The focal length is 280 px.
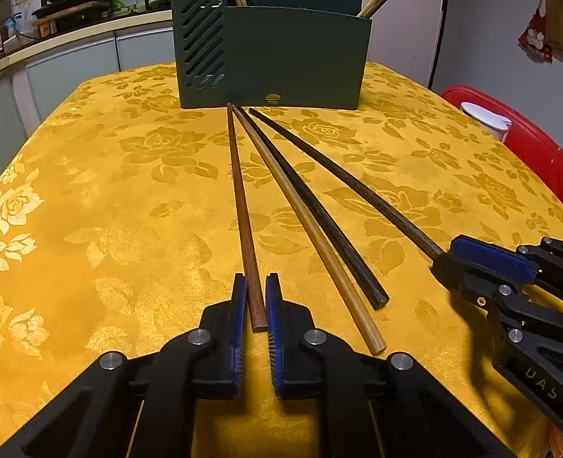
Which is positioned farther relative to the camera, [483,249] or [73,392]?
[483,249]

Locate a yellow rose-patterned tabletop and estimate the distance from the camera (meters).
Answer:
(80, 232), 0.144 meters

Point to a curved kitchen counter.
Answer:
(5, 64)

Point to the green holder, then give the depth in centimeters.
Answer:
(276, 59), 25.2 centimeters

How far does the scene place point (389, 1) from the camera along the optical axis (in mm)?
591

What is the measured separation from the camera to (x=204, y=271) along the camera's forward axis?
13.8 centimetres

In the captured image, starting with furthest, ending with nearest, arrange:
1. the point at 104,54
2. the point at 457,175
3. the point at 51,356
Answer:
the point at 104,54, the point at 457,175, the point at 51,356

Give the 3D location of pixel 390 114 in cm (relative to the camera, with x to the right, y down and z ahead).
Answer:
(13.9, -13.9, 31.2)

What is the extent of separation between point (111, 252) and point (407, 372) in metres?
0.152

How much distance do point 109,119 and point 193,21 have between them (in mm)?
146

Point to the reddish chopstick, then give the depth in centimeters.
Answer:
(239, 195), 18.0 centimeters

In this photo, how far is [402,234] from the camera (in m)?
0.168

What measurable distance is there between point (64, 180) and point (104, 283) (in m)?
0.124

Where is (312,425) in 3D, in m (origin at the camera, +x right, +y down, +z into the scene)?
(0.014, 0.078, 0.091)

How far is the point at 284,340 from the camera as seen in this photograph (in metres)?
0.085

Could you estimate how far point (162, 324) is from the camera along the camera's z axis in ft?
0.376

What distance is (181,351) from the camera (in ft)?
0.239

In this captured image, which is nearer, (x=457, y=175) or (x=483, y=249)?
(x=483, y=249)

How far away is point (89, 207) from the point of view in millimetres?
160

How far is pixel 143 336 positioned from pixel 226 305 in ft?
0.148

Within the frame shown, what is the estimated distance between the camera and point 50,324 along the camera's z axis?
10.0 centimetres
